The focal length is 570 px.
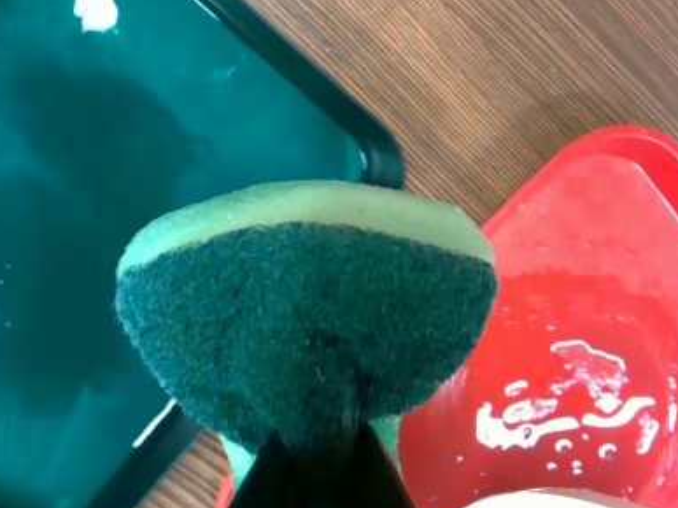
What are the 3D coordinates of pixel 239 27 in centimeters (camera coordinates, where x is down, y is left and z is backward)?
(-9.4, 4.2, -23.5)

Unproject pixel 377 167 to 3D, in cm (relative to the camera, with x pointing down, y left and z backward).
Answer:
(-3.8, -1.7, -25.1)

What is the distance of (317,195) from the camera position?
0.09m

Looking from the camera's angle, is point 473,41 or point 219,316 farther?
point 473,41

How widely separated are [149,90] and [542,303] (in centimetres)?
21.5

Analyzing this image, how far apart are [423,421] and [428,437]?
1.1 cm

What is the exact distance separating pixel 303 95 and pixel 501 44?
0.09 m

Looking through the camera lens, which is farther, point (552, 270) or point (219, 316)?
point (552, 270)

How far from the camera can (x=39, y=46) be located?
226 millimetres

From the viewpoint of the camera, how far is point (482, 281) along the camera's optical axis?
8.9cm

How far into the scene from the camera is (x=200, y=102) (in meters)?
0.24

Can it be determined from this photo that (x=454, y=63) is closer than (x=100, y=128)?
No

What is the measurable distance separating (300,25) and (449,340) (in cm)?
19.4

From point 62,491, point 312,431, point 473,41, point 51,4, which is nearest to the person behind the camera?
point 312,431

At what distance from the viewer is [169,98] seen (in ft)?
0.78

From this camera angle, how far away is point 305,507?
3.17 inches

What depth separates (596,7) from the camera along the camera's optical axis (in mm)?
262

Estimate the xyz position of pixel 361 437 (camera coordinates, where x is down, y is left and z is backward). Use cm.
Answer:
(2.8, -0.3, -8.6)

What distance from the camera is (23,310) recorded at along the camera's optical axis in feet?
0.83

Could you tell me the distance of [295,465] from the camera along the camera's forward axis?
0.08 m

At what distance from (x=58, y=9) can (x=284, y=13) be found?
0.09 metres

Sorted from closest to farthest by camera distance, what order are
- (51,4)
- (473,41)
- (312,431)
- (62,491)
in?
(312,431)
(51,4)
(473,41)
(62,491)

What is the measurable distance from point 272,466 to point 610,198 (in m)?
0.26
